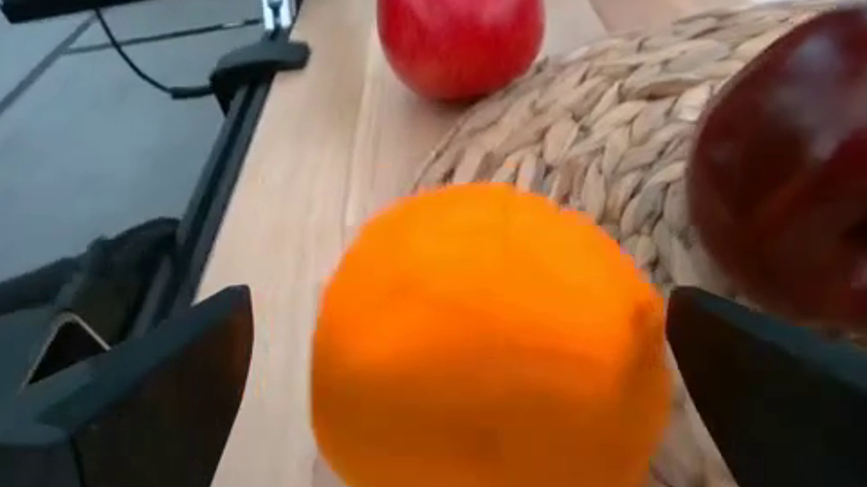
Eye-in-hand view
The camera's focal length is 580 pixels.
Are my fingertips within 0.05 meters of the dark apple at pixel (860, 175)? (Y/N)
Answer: N
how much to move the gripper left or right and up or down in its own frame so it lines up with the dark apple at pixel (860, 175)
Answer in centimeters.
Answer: 7.8 to the right / 2.1 up
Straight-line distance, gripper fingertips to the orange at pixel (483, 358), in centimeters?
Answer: 1.8
